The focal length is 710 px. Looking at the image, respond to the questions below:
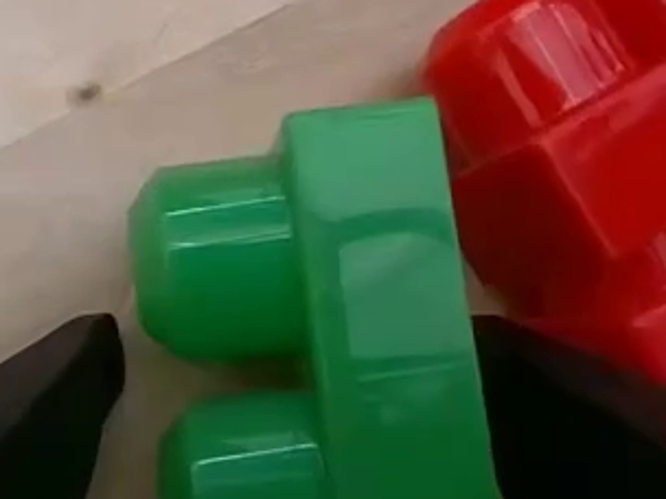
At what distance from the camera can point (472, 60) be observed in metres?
0.10

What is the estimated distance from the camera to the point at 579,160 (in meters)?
0.09

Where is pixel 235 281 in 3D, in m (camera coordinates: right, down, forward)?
(-0.011, 0.004, 0.080)

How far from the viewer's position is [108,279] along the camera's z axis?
99mm

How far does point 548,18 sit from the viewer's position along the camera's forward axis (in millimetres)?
94

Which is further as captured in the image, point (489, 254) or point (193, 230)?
point (489, 254)

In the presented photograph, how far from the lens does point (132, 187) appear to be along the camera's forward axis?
101 millimetres

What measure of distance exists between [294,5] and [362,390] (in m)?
0.06

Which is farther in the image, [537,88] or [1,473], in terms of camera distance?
[537,88]

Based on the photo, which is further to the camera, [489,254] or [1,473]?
[489,254]

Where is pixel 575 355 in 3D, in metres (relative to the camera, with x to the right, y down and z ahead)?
(0.029, 0.013, 0.095)

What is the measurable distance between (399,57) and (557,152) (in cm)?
3.6

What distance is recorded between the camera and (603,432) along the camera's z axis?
8.0 centimetres

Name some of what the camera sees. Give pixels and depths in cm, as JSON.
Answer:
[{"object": "small green block", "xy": [349, 375], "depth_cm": 7.6}, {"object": "red block", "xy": [664, 114], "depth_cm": 9.5}]

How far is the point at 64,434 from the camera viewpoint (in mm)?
82

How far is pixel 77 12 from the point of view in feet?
0.33

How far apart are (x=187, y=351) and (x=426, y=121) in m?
0.04
